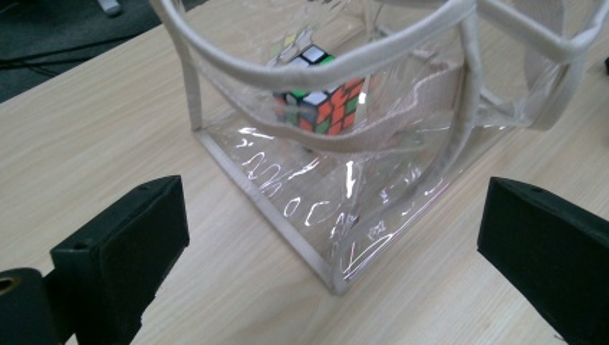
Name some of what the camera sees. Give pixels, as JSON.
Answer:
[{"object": "clear bag", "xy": [372, 178]}]

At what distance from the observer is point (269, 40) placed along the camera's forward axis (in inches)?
14.41

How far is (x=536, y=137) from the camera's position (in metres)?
0.295

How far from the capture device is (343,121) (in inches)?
11.44

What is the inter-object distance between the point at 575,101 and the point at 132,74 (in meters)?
0.470

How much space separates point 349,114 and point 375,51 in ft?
0.580

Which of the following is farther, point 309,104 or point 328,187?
point 328,187

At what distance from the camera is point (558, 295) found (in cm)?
6.8

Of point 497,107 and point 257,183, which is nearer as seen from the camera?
point 257,183

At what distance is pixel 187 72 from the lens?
23.8 cm

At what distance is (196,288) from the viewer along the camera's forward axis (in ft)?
0.781

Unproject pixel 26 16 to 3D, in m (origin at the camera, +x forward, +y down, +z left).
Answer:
(1.429, -0.719, 1.279)

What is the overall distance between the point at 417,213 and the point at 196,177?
7.73 inches

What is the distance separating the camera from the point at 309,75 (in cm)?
11.4

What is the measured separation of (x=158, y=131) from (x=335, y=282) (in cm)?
22.1

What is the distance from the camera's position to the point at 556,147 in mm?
290

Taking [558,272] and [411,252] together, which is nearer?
[558,272]

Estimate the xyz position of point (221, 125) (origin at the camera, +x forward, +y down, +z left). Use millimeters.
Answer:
(308, -46, 82)
